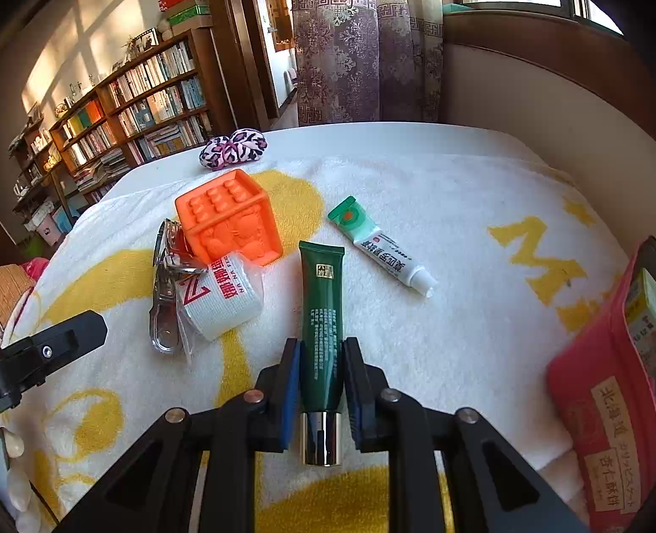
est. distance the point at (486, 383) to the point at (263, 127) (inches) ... 72.1
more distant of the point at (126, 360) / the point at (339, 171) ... point at (339, 171)
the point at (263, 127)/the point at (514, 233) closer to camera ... point at (514, 233)
